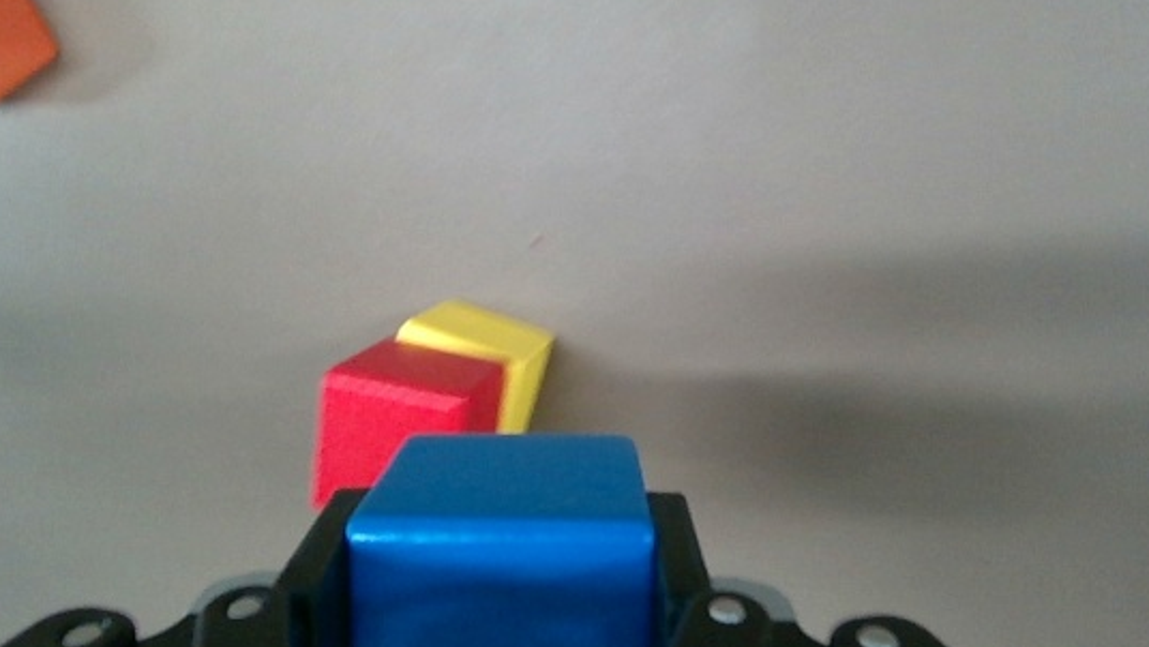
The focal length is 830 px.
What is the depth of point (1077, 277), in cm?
30.3
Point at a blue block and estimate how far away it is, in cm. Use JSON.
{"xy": [500, 549], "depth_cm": 13.8}
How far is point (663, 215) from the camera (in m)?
0.333
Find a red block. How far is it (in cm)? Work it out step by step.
Pixel: (395, 393)
Endpoints: (317, 439), (492, 362)
Span in the image = √((492 − 317)² + (439 − 362)²) = 191 px
Actual span ≈ 6.5 cm
Distance = focal length × actual span / span in the image = 830 × 6.5 / 191 = 28.2 cm
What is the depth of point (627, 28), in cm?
32.7
